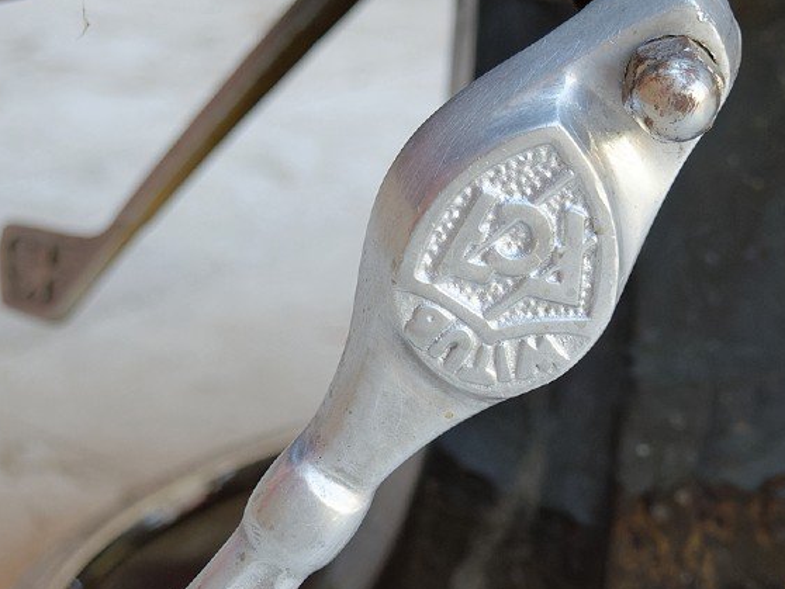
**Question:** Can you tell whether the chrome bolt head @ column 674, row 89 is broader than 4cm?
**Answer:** no

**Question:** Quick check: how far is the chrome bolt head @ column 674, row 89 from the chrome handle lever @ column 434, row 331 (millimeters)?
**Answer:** about 75mm

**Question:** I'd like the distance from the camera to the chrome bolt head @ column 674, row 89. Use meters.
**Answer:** about 0.642m

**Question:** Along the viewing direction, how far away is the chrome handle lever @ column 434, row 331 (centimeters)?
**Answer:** about 66.1cm

